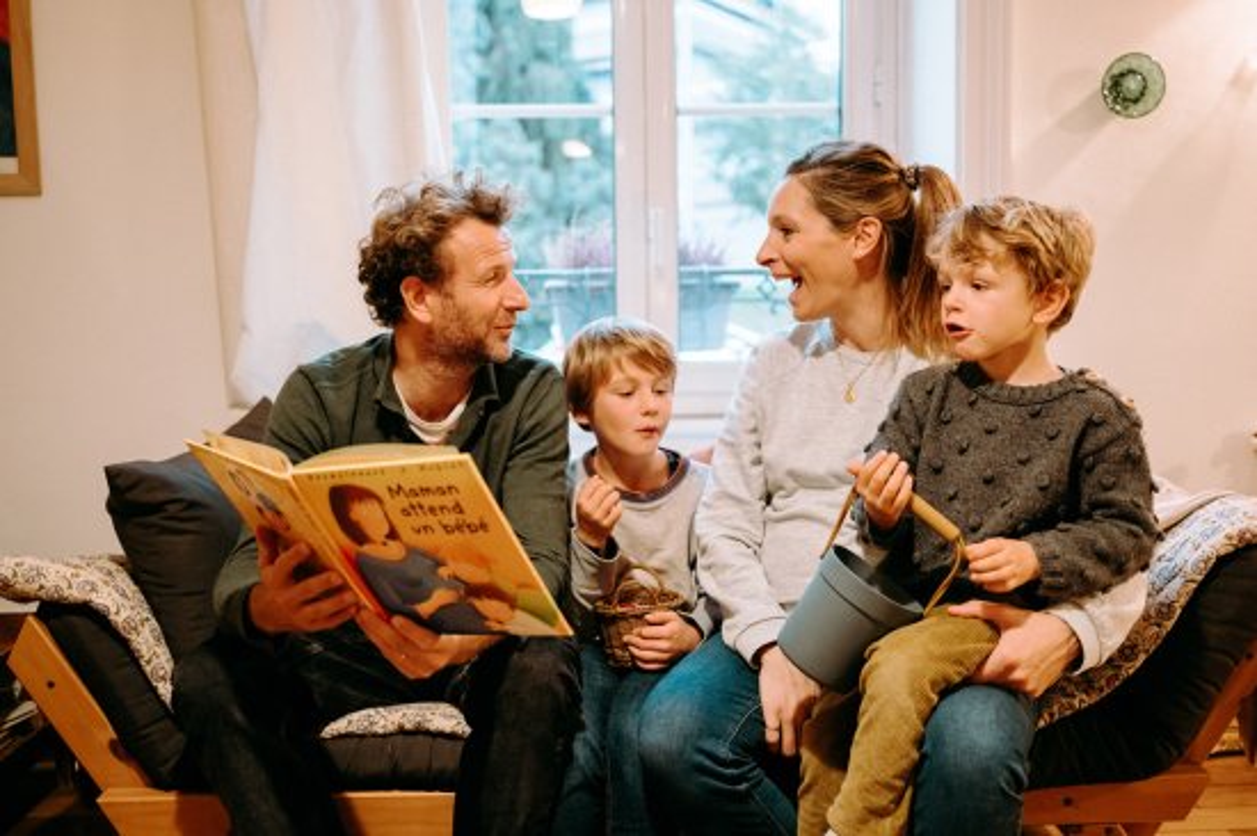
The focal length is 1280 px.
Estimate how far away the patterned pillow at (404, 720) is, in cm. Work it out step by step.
Edge pixels: (322, 729), (469, 728)
Real size ≈ 21.1 cm
Apparent size = √((469 - 322)² + (729 - 728)²) = 147 px
Distance from the camera = focal length · real size / apparent size = 1280 · 21.1 / 147 = 183.7 cm
